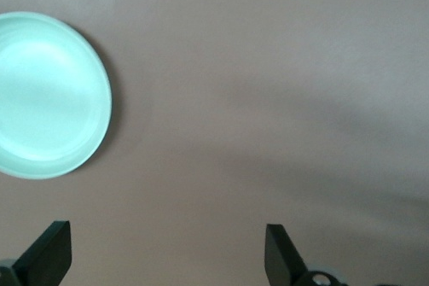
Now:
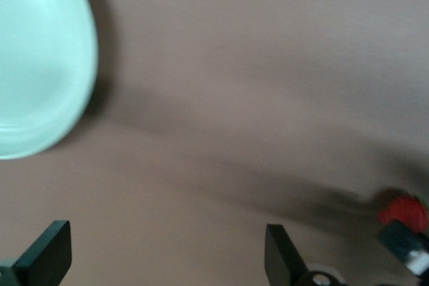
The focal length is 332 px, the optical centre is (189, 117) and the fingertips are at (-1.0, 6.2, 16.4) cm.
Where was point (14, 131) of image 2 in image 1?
[52, 159]
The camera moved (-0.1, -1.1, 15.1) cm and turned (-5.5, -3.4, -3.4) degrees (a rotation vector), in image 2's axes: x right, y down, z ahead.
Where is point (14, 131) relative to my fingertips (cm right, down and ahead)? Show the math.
In image 1: (52, 159)
Lens distortion: small
With the camera's turn undone = (52, 159) rotated by (5.5, 3.4, 3.4) degrees = (74, 119)
Shift in x = 74 - 14 = 60 px
Pixels from centre = 74 - 189 = -115 px
Depth = (focal length × move right - pixels from centre × move ahead) / shift = (332 × (-0.1) - (-115) × 15.1) / 60 = (-33.2 - (-1736.5)) / 60 = 1703.3 / 60 = 28.4 cm
Right of the camera ≈ -15.1 cm
Down from the camera ≈ 1.3 cm
From the fingertips = (right, down, depth) - fingertips = (-15.1, 1.3, 28.4) - (-1.0, 6.2, 16.4) = (-14.1, -4.9, 12.0) cm
Would the fingertips close on that exact spot? no
